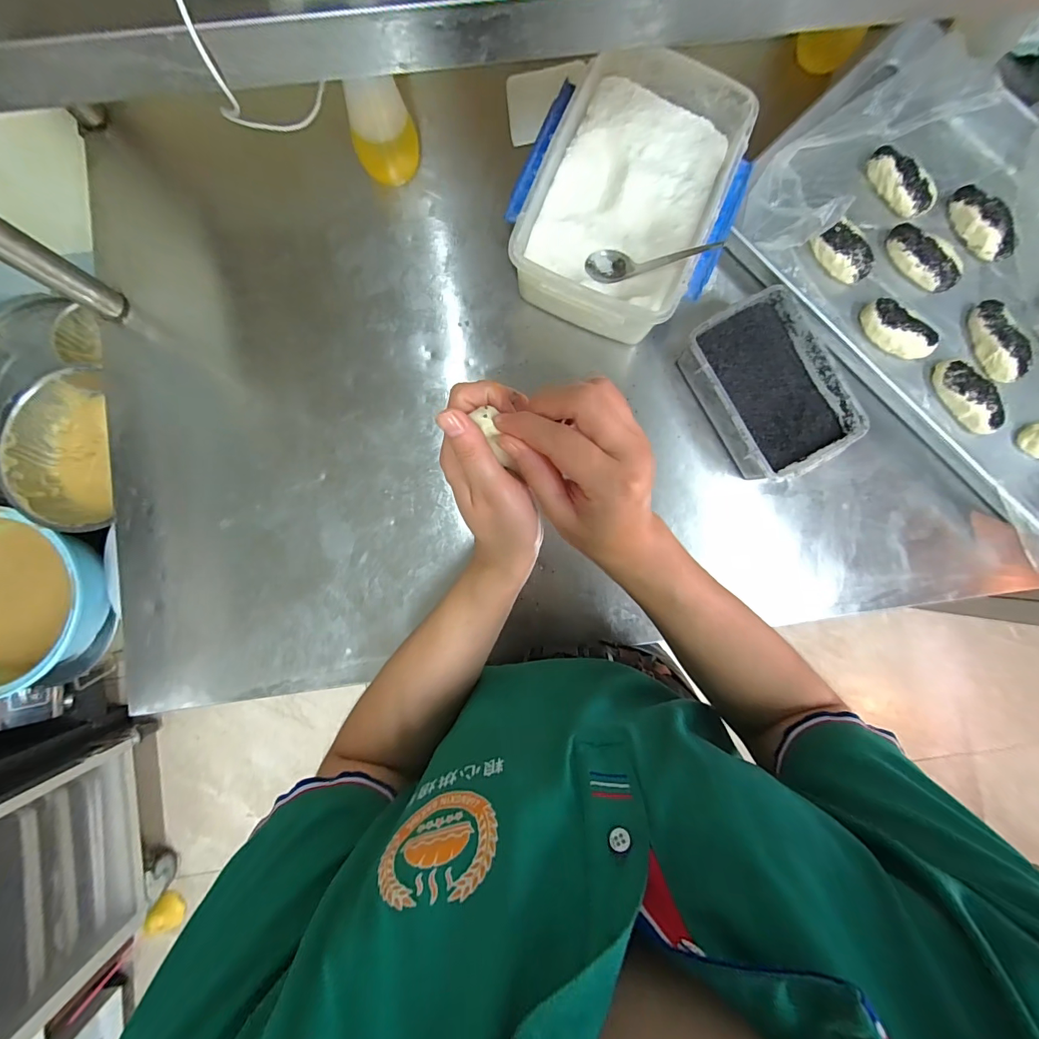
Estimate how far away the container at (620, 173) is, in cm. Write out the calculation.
Opposite edges: (687, 56), (570, 324)
True span across the view ~ 36.7 cm
Span in the image = sqrt((687 - 570)**2 + (324 - 56)**2) = 292 px
Focal length ~ 440 px
Distance from the camera = focal length * true span / span in the image = 440 * 36.7 / 292 = 55.3 cm
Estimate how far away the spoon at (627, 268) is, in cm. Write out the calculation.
Opposite edges: (589, 255), (722, 246)
True span across the view ~ 16.3 cm
Span in the image = sqrt((722 - 589)**2 + (255 - 246)**2) = 133 px
Distance from the camera = focal length * true span / span in the image = 440 * 16.3 / 133 = 53.9 cm
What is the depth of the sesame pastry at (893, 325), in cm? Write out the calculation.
Opposite edges: (862, 307), (929, 355)
True span across the view ~ 10.8 cm
Span in the image = sqrt((929 - 862)**2 + (355 - 307)**2) = 82 px
Distance from the camera = focal length * true span / span in the image = 440 * 10.8 / 82 = 58.0 cm
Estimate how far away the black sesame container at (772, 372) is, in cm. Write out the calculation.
Opposite edges: (722, 312), (817, 467)
True span across the view ~ 22.9 cm
Span in the image = sqrt((817 - 722)**2 + (467 - 312)**2) = 182 px
Distance from the camera = focal length * true span / span in the image = 440 * 22.9 / 182 = 55.4 cm
